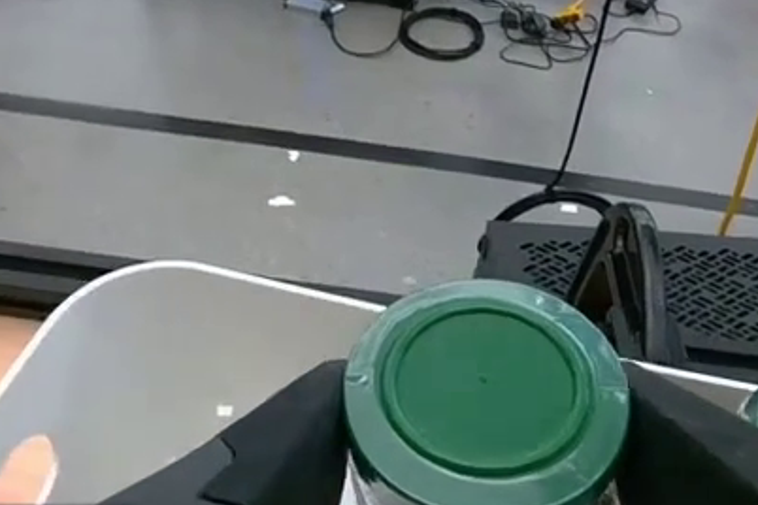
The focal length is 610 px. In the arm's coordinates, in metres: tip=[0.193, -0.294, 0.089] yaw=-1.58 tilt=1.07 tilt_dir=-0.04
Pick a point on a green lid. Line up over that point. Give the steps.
Green lid: at (487, 389)
Spot straight below the gripper: (479, 381)
Gap right in the image ≈ -0.001 m
Gap up in the image ≈ -0.009 m
Image right, in the arm's axes = (cos(yaw), sin(yaw)) = (cos(-1.58), sin(-1.58)) = (-0.009, -1.000)
Image up, in the arm's axes = (-sin(yaw), cos(yaw)) = (1.000, -0.009)
Move = gap right * image right + gap up * image up = -0.001 * (-0.009, -1.000) + (-0.009) * (1.000, -0.009) = (-0.009, 0.001) m
New position = tip + move = (0.193, -0.294) + (-0.009, 0.001) = (0.184, -0.293) m
Length of the move = sqrt((-0.009)^2 + 0.001^2) = 0.009 m
Lined up before moving (within 0.02 m)? 0.009 < 0.02, so yes
